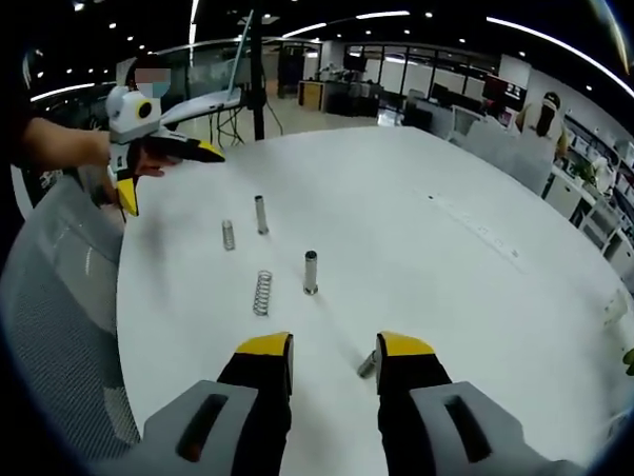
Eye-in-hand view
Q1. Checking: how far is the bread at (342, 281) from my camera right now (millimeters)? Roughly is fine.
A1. The camera can't see the bread from here.

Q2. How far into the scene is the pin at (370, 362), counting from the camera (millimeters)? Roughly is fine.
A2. around 172 millimeters

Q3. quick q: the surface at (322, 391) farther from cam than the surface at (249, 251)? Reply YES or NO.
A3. NO

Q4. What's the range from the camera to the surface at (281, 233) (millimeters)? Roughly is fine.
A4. around 320 millimeters

